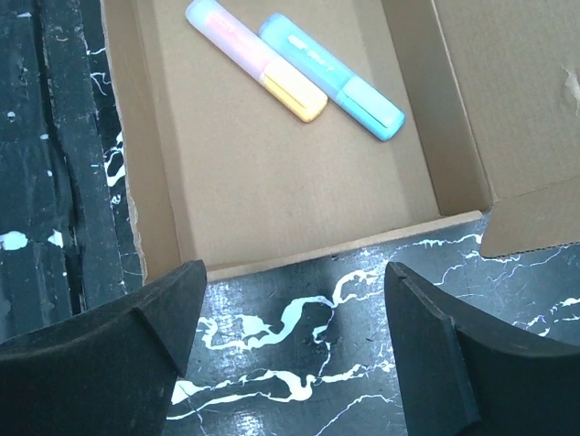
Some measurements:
**Question:** Suppose the photo fades out column by column, beginning on the left. Is the brown corrugated cardboard box at pixel (544, 89) gone before the middle of the picture?
**Answer:** No.

**Question:** Was the camera aimed too far left to have the brown corrugated cardboard box at pixel (544, 89) centred?
**Answer:** Yes.

